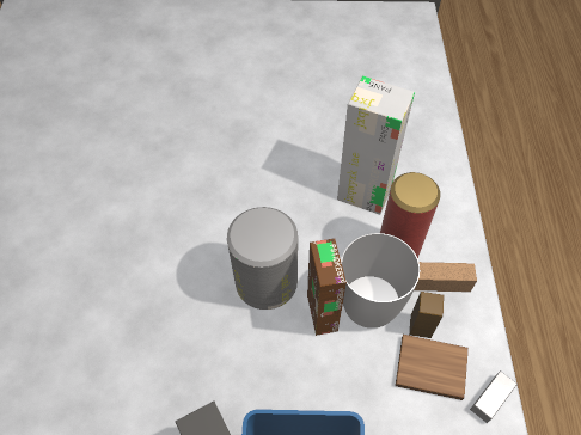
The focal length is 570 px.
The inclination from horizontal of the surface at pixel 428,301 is 0°.
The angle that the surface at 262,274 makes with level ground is 90°.
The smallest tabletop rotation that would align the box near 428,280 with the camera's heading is 88°.
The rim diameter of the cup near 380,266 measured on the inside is 8.1 cm.
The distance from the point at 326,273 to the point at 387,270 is 13.9 cm.
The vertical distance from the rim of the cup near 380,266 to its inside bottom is 8.3 cm.
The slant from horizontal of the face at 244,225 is 0°.
